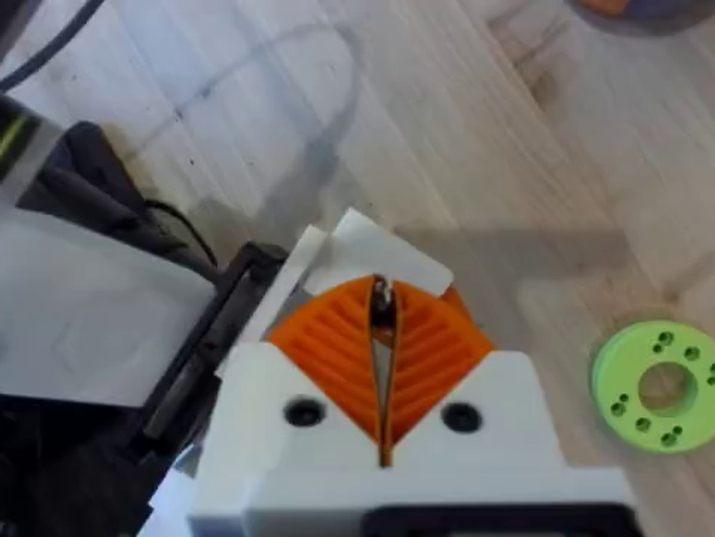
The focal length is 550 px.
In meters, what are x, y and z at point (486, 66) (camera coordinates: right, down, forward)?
(0.092, -0.144, 0.384)

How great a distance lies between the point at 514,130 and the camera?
38.3cm

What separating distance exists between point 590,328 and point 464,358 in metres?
0.262

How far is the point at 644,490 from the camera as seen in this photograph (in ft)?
1.266

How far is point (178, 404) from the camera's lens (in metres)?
0.220

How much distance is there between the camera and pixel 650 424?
0.368m

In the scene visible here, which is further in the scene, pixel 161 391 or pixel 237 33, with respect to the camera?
pixel 237 33

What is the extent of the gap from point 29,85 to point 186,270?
0.342 metres

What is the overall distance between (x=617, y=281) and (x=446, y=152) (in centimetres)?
15.1

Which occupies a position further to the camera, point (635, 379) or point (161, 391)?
point (635, 379)

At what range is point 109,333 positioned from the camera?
185 millimetres

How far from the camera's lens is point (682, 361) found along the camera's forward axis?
358 mm

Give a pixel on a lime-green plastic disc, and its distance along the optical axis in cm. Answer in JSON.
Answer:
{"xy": [663, 387], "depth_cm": 37.7}

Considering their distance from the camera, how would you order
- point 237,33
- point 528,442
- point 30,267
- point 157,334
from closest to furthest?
point 528,442
point 30,267
point 157,334
point 237,33

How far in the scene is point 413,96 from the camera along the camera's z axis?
1.289 feet

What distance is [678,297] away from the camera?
1.226 feet

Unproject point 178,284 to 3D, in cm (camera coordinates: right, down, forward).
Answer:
(-6.6, 0.6, 20.0)

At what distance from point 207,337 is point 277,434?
3.61 inches
